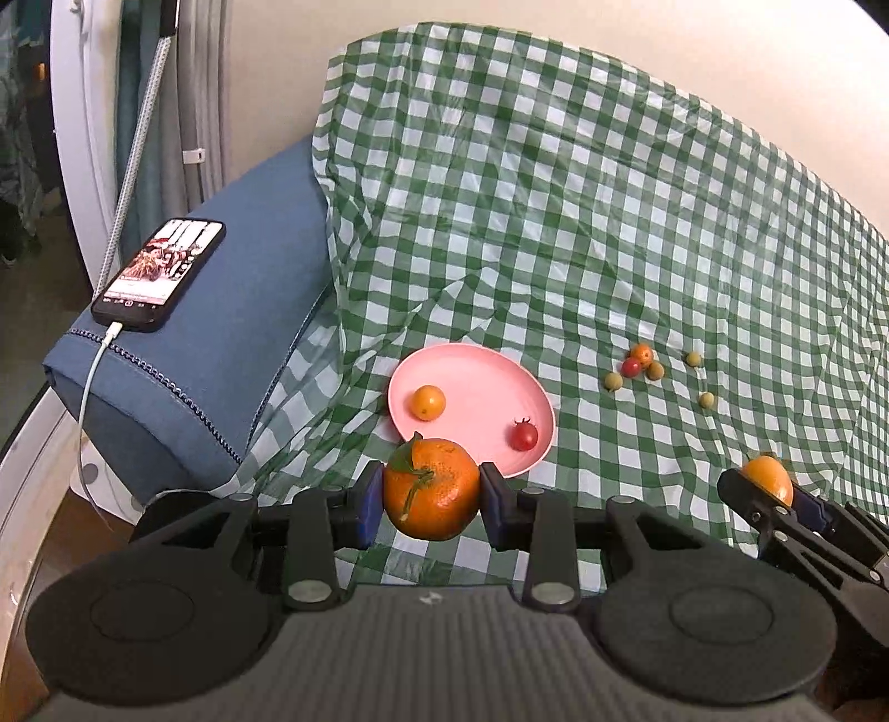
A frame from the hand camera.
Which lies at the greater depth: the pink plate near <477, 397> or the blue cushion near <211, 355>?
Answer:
pink plate
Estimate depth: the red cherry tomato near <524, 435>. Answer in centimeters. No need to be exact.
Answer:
45
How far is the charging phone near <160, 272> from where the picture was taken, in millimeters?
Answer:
300
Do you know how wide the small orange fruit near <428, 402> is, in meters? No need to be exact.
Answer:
0.04
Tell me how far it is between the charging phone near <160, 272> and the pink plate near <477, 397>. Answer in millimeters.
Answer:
379
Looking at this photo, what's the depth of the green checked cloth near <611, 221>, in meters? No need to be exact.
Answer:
0.67
